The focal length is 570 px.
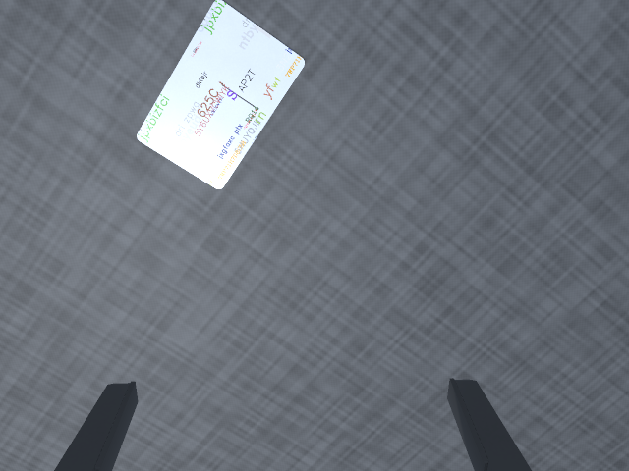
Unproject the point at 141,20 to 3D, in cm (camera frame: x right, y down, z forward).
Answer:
(-8.7, -10.8, 28.6)

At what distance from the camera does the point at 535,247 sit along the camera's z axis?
34.1 cm

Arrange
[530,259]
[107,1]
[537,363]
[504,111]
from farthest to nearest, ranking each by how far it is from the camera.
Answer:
[537,363] > [530,259] > [504,111] > [107,1]

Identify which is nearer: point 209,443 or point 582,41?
point 582,41

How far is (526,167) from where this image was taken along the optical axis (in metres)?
0.321

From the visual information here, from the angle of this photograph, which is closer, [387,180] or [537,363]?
[387,180]

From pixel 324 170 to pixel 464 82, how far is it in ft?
0.287

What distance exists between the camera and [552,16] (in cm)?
29.0

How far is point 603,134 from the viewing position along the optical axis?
31.5 centimetres

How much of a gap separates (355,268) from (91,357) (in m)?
0.177

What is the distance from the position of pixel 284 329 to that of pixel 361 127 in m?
0.135

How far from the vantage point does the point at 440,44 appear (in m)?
0.294

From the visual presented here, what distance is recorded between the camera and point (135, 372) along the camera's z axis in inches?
14.55

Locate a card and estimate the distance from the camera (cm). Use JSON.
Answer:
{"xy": [219, 95], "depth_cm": 30.1}

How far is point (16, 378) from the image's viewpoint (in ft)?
1.211

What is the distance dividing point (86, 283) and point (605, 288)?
31.7 cm

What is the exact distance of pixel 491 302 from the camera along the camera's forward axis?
356 millimetres

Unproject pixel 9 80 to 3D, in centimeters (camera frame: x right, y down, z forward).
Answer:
(-15.8, -8.0, 29.6)
